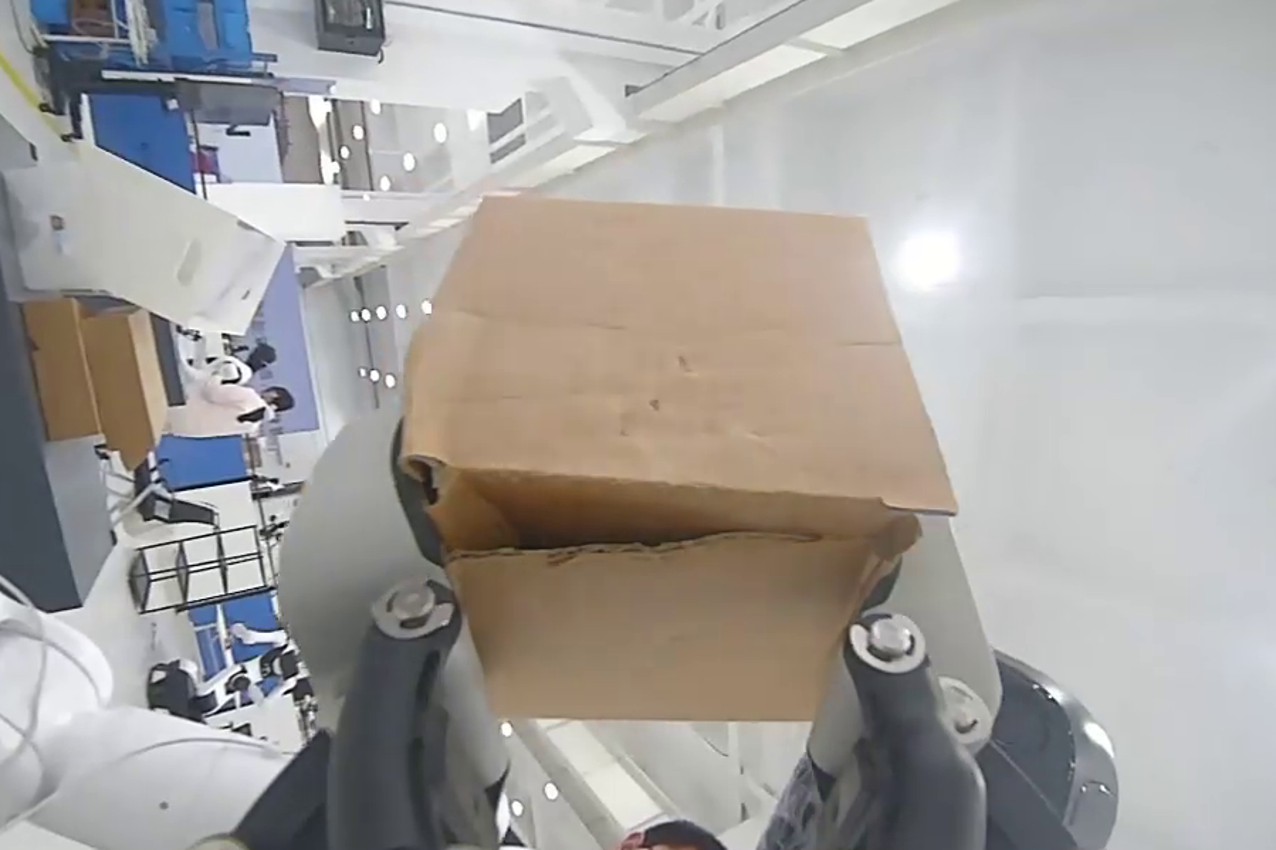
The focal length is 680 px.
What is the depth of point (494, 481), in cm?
9.7
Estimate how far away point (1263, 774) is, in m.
3.752
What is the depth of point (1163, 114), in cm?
391.9
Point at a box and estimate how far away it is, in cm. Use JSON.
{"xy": [672, 439], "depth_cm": 10.1}
